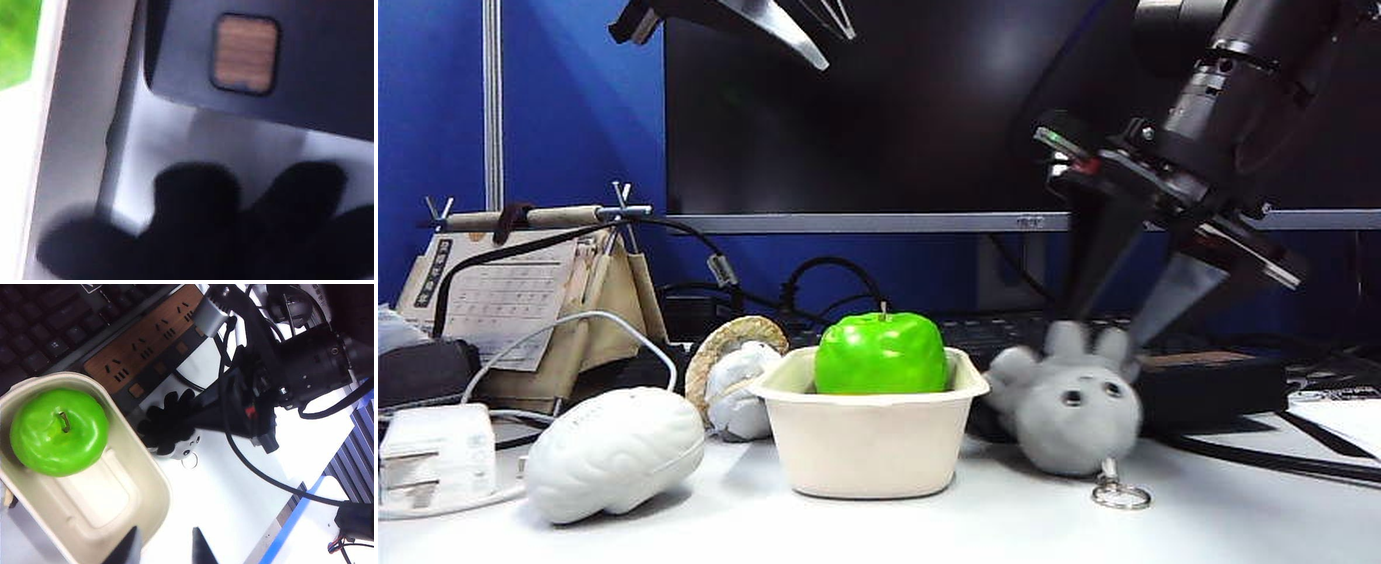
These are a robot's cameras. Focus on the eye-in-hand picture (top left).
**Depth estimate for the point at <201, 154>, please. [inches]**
Estimated at 6.6 in.

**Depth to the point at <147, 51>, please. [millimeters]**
That's 135 mm.

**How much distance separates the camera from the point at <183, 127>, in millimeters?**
171 mm from the camera.

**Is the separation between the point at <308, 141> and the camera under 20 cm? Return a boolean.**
true

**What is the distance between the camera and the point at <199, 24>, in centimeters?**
Approximately 12.5 cm.

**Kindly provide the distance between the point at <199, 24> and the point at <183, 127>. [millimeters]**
Around 51 mm.

